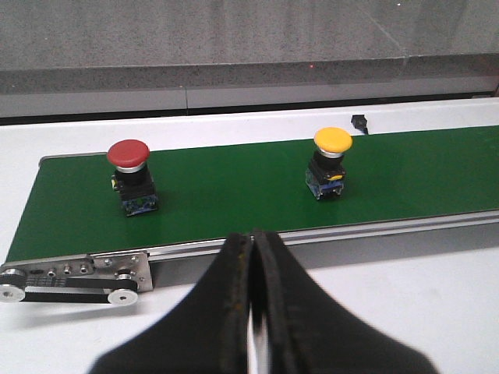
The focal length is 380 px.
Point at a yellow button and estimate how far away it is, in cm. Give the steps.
Pixel: (331, 139)
Edge pixels: (314, 139), (352, 139)
Span in pixels = 352 - 314 = 38 px
Physical span ≈ 3.7 cm
Distance = focal length × physical span / span in pixels = 380 × 3.7 / 38 = 37.0 cm
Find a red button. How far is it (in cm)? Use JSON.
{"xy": [127, 153], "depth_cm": 35.1}
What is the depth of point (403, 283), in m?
0.427
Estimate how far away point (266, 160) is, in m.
0.472
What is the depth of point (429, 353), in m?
0.370
